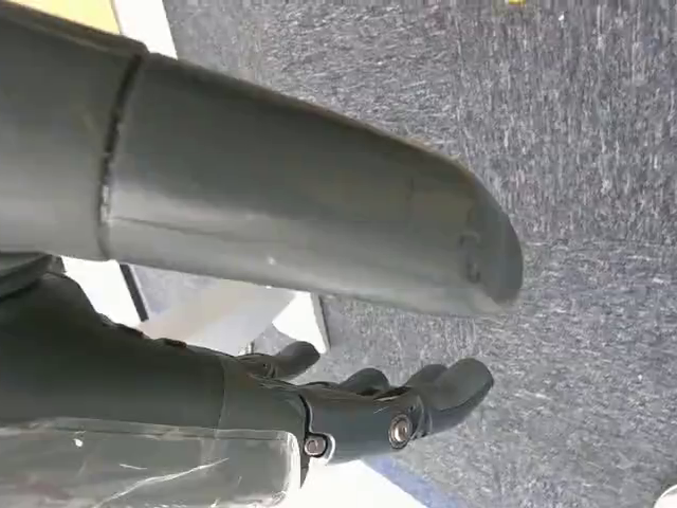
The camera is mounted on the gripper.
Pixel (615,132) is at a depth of 20.1 in.
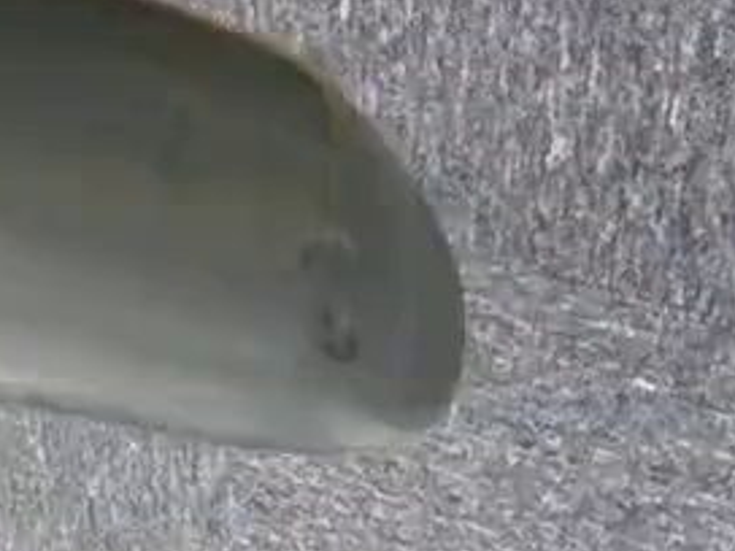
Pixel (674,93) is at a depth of 24.0 in.
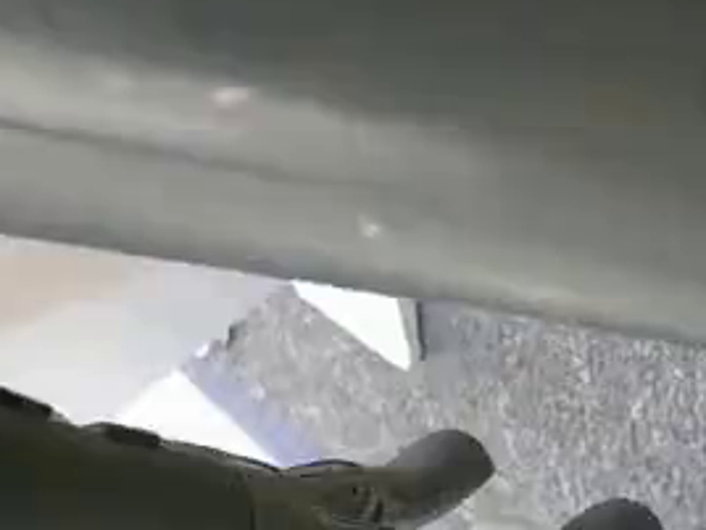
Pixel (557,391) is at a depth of 41.2 in.
